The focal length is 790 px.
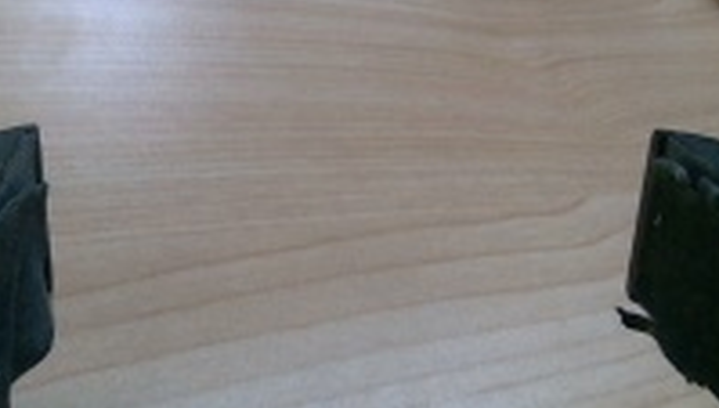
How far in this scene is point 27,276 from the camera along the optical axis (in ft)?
0.281

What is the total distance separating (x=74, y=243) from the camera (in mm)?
137

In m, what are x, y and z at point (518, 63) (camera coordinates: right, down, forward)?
(0.045, -0.041, 0.232)

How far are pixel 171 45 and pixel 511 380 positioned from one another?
0.105m

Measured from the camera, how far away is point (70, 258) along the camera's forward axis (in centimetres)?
13.5

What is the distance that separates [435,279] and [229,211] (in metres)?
0.044

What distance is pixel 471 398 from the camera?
14.9 centimetres

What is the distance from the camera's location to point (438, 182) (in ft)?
0.607

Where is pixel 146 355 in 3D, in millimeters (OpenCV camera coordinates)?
(-36, 25, 129)

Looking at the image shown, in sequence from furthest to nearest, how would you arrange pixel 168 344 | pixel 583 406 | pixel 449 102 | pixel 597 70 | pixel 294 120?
pixel 597 70 → pixel 449 102 → pixel 294 120 → pixel 583 406 → pixel 168 344

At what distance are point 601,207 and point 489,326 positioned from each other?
5.6cm

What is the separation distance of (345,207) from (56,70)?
0.069 meters

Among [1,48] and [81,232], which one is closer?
[81,232]

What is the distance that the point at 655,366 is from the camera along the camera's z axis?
0.564 feet

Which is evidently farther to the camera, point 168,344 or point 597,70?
point 597,70

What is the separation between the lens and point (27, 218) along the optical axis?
0.084 metres

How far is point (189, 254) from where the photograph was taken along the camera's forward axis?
0.476ft

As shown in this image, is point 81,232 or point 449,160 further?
point 449,160

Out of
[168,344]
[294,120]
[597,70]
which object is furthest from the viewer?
[597,70]

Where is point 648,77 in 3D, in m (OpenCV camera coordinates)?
(0.089, -0.040, 0.254)

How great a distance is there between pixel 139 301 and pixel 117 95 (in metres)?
0.052

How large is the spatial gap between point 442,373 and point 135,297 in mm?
58

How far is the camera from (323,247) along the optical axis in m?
0.159
